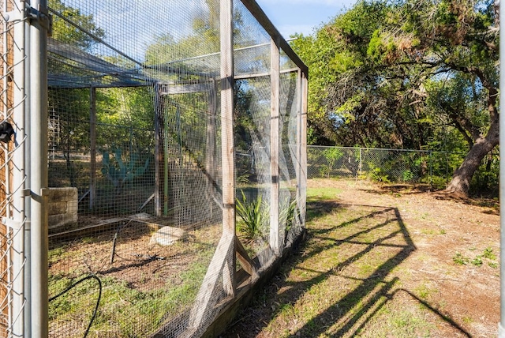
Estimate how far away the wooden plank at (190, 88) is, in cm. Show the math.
Endpoints: (160, 90), (213, 86)
Physical size ≈ 35.3 cm
Size in pixels = √((213 - 160)² + (90 - 86)²) = 53 px
Focal length ≈ 290 px
Distance from the camera = focal length · physical size / size in pixels = 290 · 35.3 / 53 = 193.2 cm
